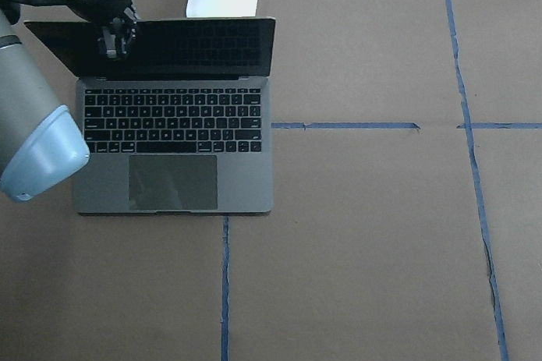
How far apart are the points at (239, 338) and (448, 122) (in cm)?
49.0
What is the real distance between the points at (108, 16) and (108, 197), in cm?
35.9
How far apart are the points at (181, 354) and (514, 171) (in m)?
0.590
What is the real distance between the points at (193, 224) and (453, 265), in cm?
39.7
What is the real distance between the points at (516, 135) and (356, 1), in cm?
36.2
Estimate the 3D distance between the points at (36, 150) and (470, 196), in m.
0.687
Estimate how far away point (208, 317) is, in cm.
78.9
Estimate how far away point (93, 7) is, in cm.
50.9
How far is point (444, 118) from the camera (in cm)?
90.2
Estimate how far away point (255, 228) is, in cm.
83.3
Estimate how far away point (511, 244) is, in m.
0.827
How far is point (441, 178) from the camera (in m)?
0.866
